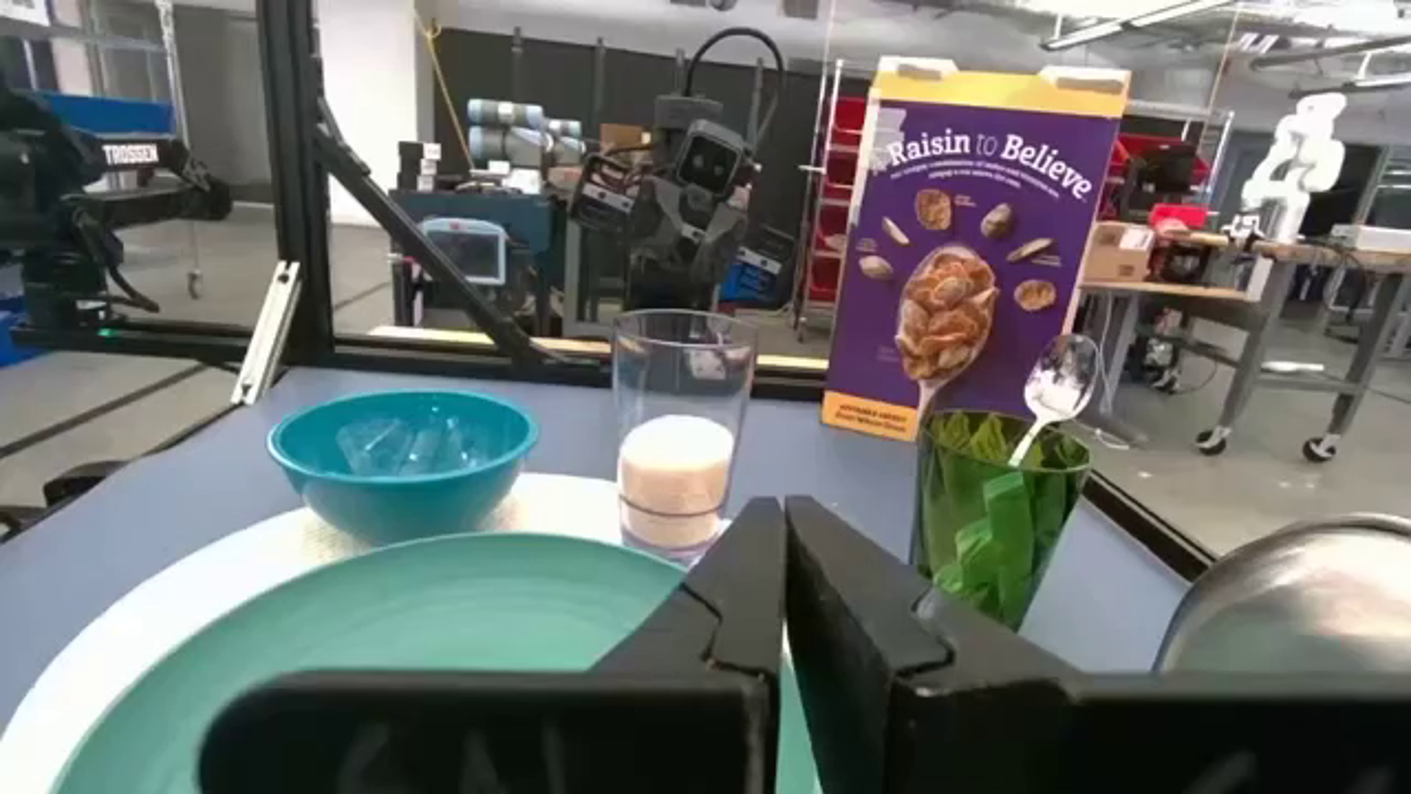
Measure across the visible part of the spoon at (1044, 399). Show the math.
Real size ≈ 2.8 cm
Edge pixels: (1026, 391), (1074, 414)
Size in the image = √((1074 − 1026)² + (414 − 391)²) = 53 px
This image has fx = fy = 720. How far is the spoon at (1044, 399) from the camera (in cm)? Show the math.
Depth = focal length × real size / size in the image = 720 × 2.8 / 53 = 38.0 cm
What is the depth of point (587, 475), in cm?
54.6
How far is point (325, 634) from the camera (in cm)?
31.5
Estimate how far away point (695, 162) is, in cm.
58.5
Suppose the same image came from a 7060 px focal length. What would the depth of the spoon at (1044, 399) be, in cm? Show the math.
Depth = focal length × real size / size in the image = 7060 × 2.8 / 53 = 373.0 cm
